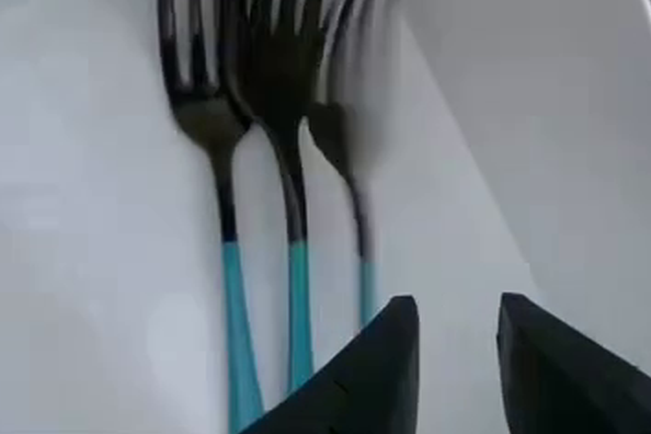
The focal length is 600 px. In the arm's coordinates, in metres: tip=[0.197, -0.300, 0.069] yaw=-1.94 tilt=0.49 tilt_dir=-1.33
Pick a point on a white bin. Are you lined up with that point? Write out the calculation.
White bin: at (26, 309)
Spot straight below the gripper: (355, 262)
Gap right in the image ≈ -0.081 m
Gap up in the image ≈ -0.008 m
Image right, in the arm's axes = (cos(yaw), sin(yaw)) = (cos(-1.94), sin(-1.94)) = (-0.361, -0.933)
Image up, in the arm's axes = (-sin(yaw), cos(yaw)) = (0.933, -0.361)
Move = gap right × image right + gap up × image up = -0.081 × (-0.361, -0.933) + (-0.008) × (0.933, -0.361) = (0.022, 0.078) m
New position = tip + move = (0.197, -0.300) + (0.022, 0.078) = (0.219, -0.222) m
Distance to move = √(0.022² + 0.078²) = 0.081 m
Lined up (within 0.02 m)? 0.081 ≥ 0.02, so no
